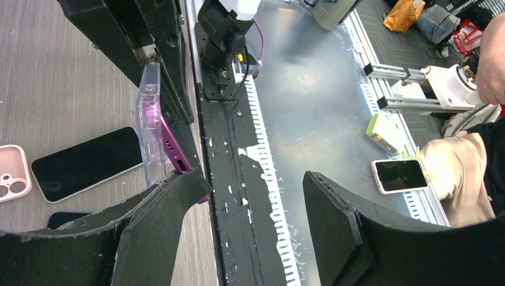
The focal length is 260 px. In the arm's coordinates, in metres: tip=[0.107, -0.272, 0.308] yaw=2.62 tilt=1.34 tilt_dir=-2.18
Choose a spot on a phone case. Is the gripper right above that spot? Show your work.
Phone case: pixel (15, 173)
Spot straight below the gripper: (182, 234)
Gap right in the picture ~ -0.233 m
Gap up in the picture ~ 0.068 m
Picture right, in the arm's axes = (cos(yaw), sin(yaw)) = (cos(2.62), sin(2.62)) = (-0.867, 0.498)
Picture up, in the arm's axes = (-sin(yaw), cos(yaw)) = (-0.498, -0.867)
Move = gap right * picture right + gap up * picture up = -0.233 * (-0.867, 0.498) + 0.068 * (-0.498, -0.867) = (0.168, -0.175) m
Goal = tip + move = (0.107, -0.272) + (0.168, -0.175) = (0.275, -0.447) m
Distance to move = sqrt(0.168**2 + (-0.175)**2) = 0.243 m
Lined up (within 0.02 m)? 0.243 >= 0.02, so no
